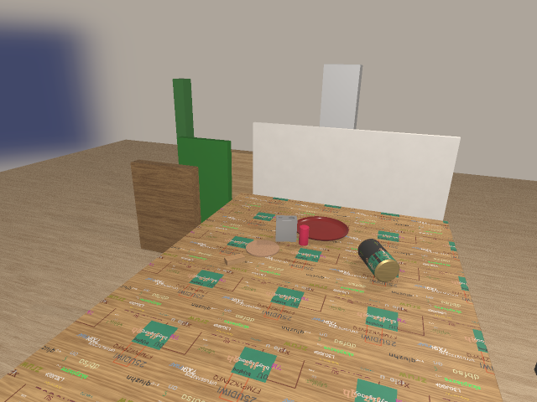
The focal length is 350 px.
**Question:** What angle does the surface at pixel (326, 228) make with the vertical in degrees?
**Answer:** roughly 90 deg

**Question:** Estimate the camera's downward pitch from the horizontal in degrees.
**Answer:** roughly 21 deg

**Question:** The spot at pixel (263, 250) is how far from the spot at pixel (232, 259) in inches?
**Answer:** roughly 4.3in

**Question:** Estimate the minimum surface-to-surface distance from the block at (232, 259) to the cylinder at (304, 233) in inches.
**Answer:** roughly 7.4in

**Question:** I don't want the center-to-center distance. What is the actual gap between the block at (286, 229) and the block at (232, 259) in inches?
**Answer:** roughly 5.6in

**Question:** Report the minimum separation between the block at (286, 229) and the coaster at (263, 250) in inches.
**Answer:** roughly 0.5in

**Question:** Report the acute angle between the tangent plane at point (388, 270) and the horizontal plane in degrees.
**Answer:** roughly 90 deg

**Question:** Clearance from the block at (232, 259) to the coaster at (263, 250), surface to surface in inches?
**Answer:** roughly 1.2in

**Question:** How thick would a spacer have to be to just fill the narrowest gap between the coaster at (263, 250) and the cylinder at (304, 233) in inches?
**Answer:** roughly 2.5in

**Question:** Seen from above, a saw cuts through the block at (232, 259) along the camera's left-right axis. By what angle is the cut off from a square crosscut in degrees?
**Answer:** roughly 61 deg

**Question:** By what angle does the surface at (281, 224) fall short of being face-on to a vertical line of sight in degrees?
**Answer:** roughly 88 deg

